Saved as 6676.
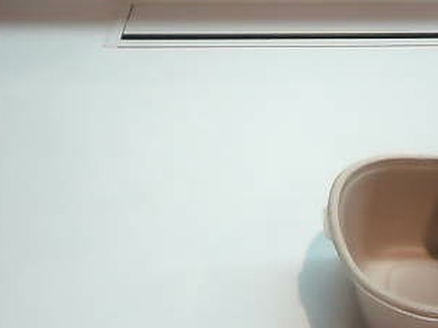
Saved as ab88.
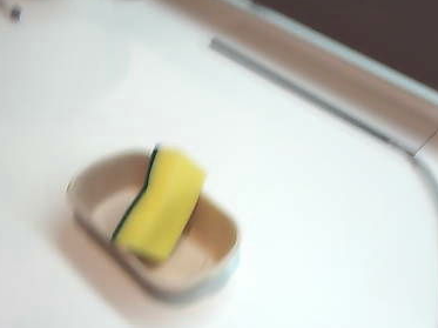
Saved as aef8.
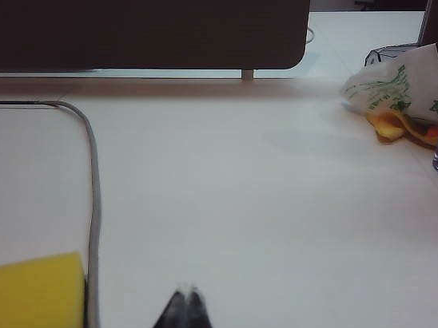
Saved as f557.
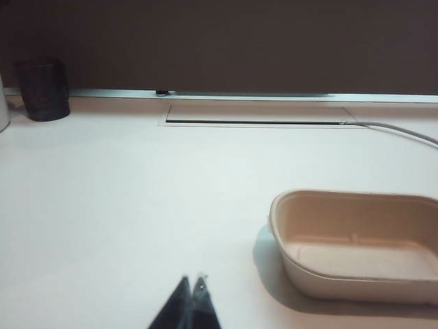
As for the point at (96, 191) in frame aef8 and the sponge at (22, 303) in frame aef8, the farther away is the point at (96, 191) in frame aef8.
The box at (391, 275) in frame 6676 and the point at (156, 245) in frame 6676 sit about 12 cm from each other.
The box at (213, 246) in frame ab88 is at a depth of 56 cm.
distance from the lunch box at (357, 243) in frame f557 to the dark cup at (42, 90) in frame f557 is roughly 55 cm
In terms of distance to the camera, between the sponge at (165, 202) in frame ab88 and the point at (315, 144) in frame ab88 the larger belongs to the point at (315, 144) in frame ab88.
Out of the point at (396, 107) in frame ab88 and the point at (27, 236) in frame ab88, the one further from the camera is the point at (396, 107) in frame ab88.
